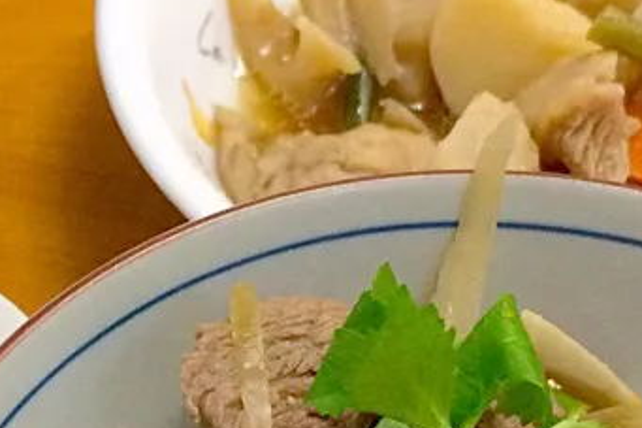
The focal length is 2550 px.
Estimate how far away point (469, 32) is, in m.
0.439
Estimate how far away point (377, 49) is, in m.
0.450
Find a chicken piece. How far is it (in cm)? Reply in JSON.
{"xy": [315, 157], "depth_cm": 41.4}
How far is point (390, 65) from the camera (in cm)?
44.9
